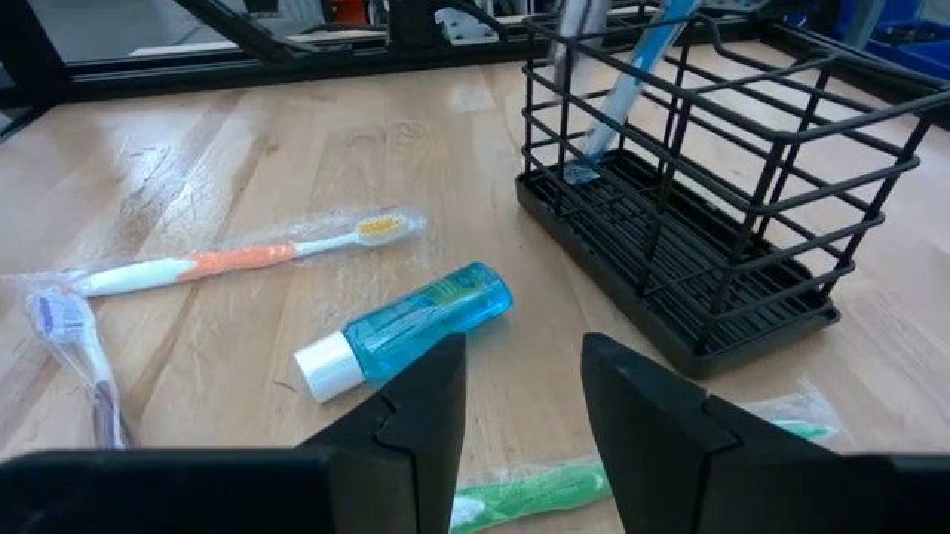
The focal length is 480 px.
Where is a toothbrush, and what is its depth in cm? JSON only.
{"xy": [156, 273], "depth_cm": 24.2}
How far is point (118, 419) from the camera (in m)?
0.185
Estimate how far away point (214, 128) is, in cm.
40.3
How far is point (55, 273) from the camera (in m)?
0.259
